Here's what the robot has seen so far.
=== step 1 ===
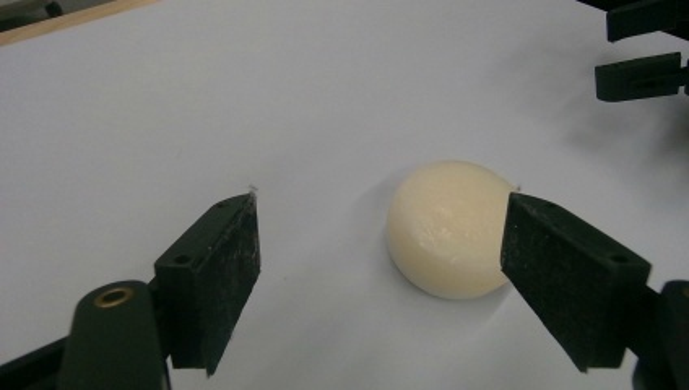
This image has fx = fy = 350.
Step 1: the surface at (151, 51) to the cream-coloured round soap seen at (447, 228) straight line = 28 centimeters.
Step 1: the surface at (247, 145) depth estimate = 23 centimeters.
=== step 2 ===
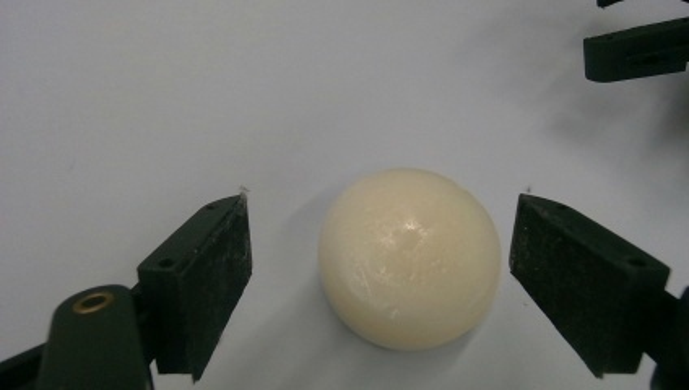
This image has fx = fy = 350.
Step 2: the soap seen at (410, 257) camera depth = 12 centimeters.
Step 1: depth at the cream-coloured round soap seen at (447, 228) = 15 centimeters.
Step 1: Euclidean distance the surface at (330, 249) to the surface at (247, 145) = 9 centimeters.
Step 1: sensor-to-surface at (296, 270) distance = 17 centimeters.
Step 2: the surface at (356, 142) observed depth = 19 centimeters.
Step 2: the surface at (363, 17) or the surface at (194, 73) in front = The surface at (194, 73).
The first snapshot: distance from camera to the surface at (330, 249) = 18 centimeters.
